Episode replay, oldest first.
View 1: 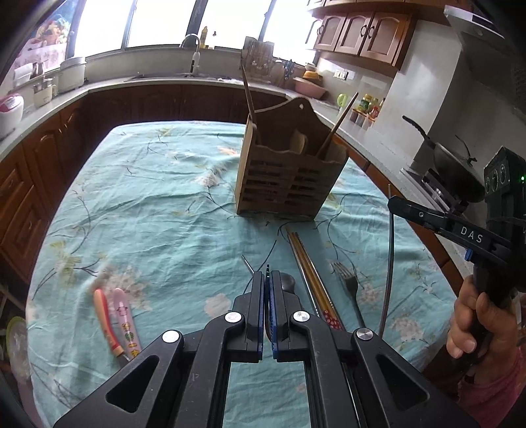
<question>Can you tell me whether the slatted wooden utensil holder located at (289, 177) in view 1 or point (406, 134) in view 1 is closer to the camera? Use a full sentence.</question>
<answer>Of the slatted wooden utensil holder located at (289, 177) in view 1 and point (406, 134) in view 1, the shallower in depth is the slatted wooden utensil holder located at (289, 177) in view 1.</answer>
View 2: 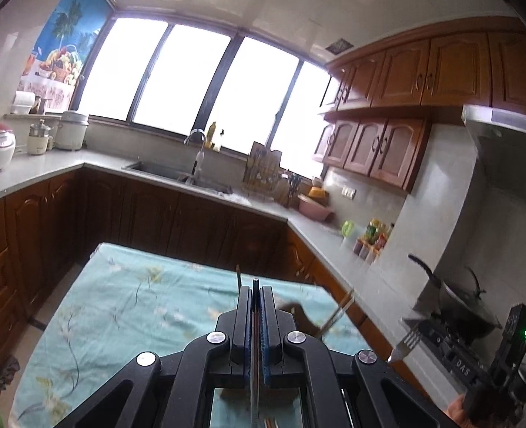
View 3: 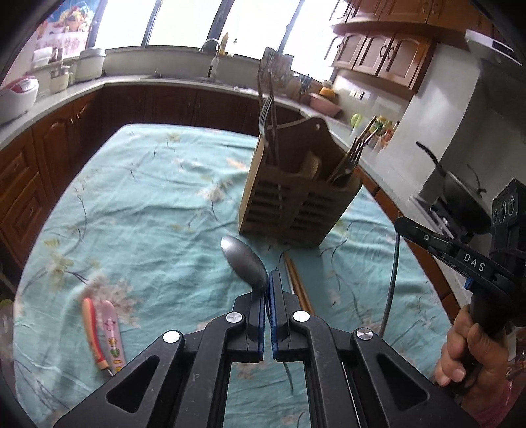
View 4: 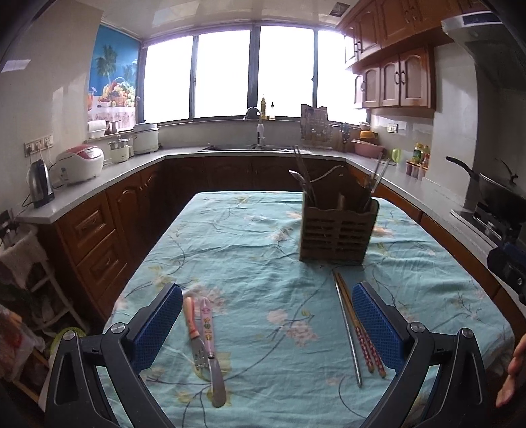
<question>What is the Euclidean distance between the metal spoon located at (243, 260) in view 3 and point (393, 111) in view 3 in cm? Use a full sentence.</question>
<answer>The distance from the metal spoon located at (243, 260) in view 3 to point (393, 111) in view 3 is 165.8 cm.</answer>
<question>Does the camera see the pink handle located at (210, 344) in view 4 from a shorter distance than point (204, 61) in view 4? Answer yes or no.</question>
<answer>Yes</answer>
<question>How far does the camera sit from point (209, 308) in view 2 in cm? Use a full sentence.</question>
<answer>The z-distance from the camera to point (209, 308) in view 2 is 48.3 cm.</answer>
